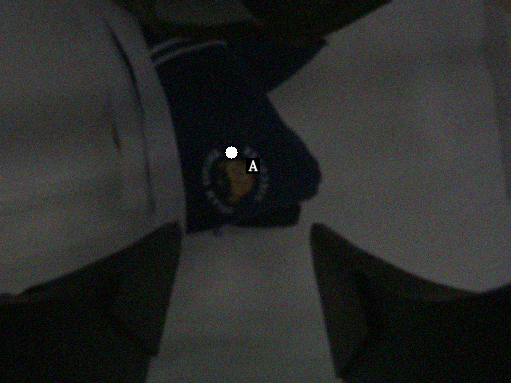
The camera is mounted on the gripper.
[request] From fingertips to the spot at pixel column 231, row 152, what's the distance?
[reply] 50 mm
